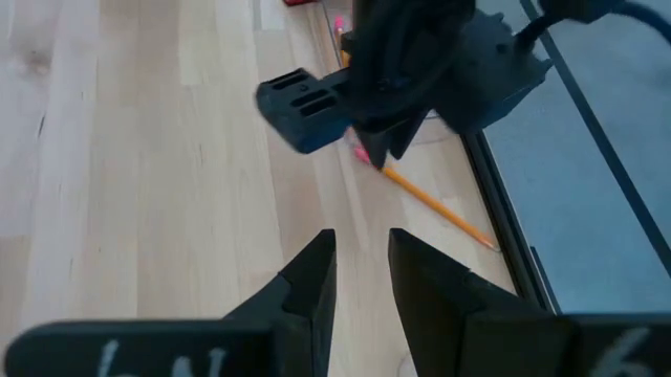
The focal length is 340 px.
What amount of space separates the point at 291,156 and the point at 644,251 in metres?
1.646

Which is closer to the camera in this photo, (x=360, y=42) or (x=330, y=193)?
(x=360, y=42)

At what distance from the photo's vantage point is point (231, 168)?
383 millimetres

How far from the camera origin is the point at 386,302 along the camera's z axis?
349 millimetres

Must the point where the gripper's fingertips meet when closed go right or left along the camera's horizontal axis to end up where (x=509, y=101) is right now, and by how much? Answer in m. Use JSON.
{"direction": "right", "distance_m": 0.081}

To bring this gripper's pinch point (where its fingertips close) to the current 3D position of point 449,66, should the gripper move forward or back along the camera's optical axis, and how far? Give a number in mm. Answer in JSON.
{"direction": "forward", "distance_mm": 72}

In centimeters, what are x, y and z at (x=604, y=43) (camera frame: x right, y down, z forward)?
(142.8, -76.3, 178.3)

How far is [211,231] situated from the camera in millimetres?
354

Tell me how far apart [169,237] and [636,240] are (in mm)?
1751

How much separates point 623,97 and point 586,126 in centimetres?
30.5

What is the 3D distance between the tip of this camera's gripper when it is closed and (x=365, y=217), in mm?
273

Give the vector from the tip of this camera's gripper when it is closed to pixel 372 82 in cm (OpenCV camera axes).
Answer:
(1.2, -8.1, 9.4)

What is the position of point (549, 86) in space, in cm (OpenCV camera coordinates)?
(103.8, -48.8, 162.6)

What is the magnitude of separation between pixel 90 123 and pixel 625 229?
1801 millimetres

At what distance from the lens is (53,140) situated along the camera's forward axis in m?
0.369

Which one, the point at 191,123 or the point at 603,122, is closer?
the point at 191,123

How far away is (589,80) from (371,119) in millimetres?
1976

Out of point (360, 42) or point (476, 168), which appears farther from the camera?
point (476, 168)

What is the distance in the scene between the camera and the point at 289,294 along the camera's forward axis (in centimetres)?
6.4

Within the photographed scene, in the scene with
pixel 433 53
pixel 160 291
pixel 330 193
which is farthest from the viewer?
pixel 330 193

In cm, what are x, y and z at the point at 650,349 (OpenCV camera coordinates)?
(3.3, 1.7, 3.5)

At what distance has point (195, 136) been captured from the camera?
39.2cm

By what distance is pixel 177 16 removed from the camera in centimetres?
45.3

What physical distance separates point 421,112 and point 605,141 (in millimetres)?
1761

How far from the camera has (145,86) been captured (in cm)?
40.8

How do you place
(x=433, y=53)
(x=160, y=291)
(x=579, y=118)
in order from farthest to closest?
(x=579, y=118)
(x=160, y=291)
(x=433, y=53)

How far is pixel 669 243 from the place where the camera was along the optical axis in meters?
1.382
